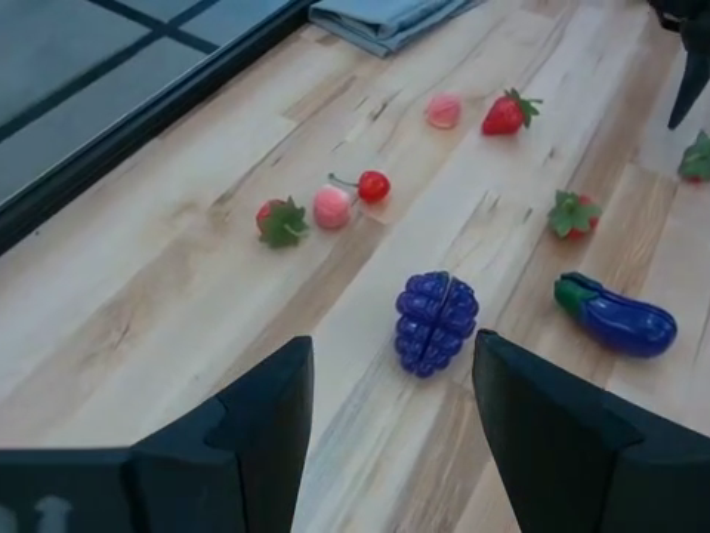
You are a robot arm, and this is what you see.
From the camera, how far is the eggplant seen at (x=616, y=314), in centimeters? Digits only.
30.0
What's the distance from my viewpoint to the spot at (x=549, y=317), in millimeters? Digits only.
328
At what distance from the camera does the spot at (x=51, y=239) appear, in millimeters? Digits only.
353
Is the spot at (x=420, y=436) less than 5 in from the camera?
no
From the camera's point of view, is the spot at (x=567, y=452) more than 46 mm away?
yes
